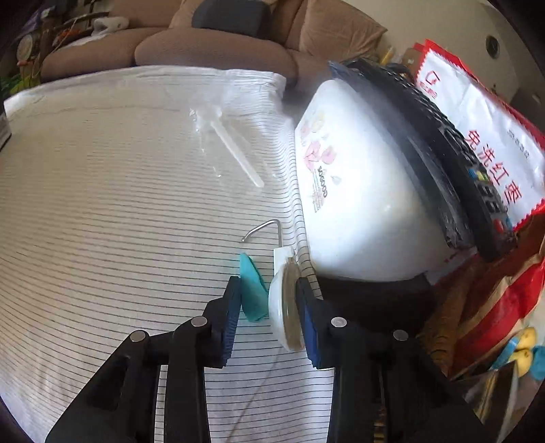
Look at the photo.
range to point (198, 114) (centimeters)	22
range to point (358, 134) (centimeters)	13
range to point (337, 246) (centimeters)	13
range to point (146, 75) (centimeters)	21
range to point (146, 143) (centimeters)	17
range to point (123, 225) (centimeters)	13
